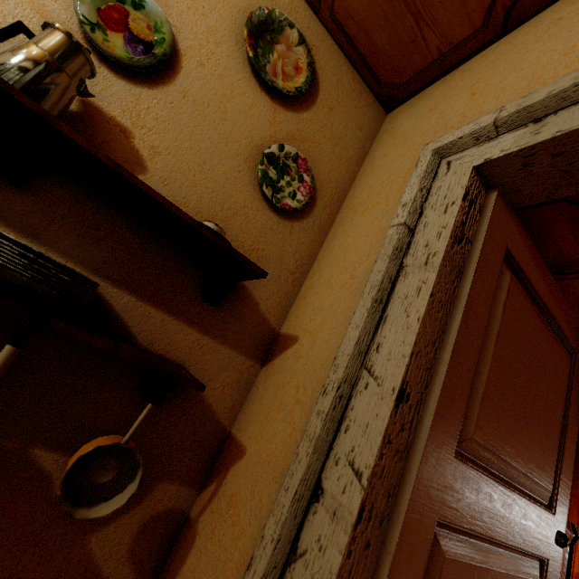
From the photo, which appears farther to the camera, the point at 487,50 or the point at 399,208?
the point at 487,50

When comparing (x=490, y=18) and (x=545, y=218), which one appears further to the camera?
(x=545, y=218)

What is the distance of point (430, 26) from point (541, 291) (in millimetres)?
1263

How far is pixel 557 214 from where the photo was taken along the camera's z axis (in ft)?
5.98

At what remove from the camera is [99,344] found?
0.70 metres

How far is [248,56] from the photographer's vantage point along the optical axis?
4.12ft

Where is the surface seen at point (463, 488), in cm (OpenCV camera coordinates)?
(47, 54, 79)

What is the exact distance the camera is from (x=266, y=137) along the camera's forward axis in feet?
4.24

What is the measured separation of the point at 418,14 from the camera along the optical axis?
1296 mm

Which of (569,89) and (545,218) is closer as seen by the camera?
(569,89)

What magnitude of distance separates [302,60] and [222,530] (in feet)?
6.30

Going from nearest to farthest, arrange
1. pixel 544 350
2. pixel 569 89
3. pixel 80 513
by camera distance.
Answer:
1. pixel 80 513
2. pixel 569 89
3. pixel 544 350

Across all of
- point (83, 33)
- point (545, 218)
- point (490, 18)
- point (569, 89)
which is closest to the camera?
point (569, 89)

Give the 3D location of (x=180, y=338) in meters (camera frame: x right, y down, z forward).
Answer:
(-0.40, 0.18, 1.07)

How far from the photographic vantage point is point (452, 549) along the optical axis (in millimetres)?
762

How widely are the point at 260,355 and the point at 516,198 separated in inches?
43.2

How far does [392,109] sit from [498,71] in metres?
0.65

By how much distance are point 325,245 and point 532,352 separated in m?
0.92

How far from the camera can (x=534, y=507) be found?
1026 mm

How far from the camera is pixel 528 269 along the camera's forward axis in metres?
1.07

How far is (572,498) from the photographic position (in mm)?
3191

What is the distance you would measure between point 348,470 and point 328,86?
1.69 metres

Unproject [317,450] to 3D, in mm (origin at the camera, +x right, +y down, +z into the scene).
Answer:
(74, 419, 752)
